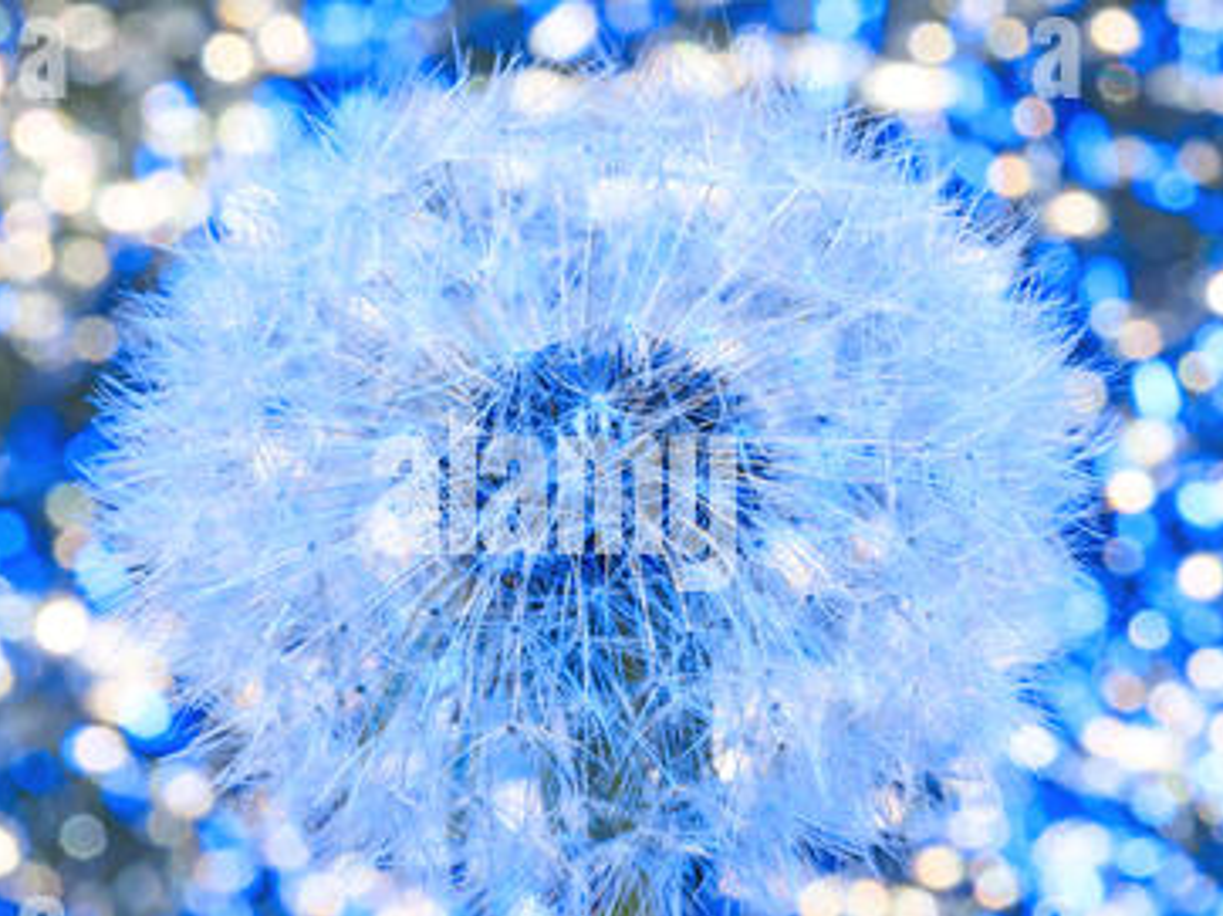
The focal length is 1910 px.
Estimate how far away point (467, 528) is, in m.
0.085
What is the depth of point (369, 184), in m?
0.090
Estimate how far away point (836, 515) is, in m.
0.086
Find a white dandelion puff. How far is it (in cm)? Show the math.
Location: (599, 488)
Opposite edges: (113, 454), (1065, 522)
Span in the image = sqrt((1065 - 113)**2 + (522 - 454)**2) = 954 px
Real span ~ 4.4 cm
Distance from the camera = focal length * real span / span in the image = 1910 * 4.4 / 954 = 8.8 cm
